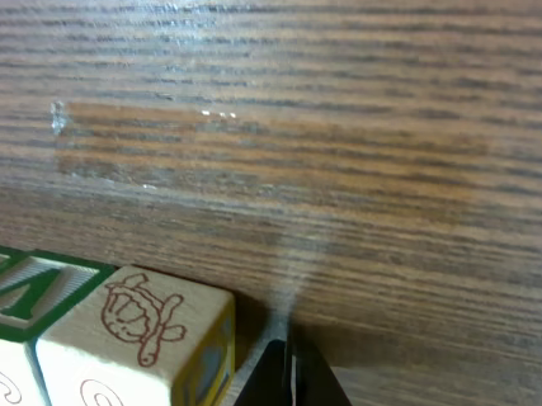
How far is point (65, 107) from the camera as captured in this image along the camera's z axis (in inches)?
3.64

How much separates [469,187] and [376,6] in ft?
0.111

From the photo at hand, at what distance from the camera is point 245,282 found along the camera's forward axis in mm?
95

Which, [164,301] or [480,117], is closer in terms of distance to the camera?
[480,117]

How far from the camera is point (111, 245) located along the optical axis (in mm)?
104

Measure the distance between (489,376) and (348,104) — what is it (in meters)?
0.064

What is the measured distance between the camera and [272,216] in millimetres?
86

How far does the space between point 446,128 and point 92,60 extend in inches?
2.76

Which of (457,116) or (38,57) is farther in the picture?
(38,57)

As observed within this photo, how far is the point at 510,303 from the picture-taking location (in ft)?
0.249

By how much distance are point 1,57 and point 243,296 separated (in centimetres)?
7.5

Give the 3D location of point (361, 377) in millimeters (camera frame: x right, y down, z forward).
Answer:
(21, 41, 95)

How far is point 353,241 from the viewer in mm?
82

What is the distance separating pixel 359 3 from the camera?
0.213 feet

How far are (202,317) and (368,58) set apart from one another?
6.1 cm

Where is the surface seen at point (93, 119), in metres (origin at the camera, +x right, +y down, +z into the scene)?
(-0.038, -0.018, 0.091)

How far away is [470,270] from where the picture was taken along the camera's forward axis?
76 millimetres

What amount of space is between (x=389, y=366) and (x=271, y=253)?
3.7 cm

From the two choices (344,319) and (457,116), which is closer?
(457,116)

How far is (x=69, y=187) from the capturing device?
0.101 m

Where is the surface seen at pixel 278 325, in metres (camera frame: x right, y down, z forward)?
(0.002, 0.029, 0.097)
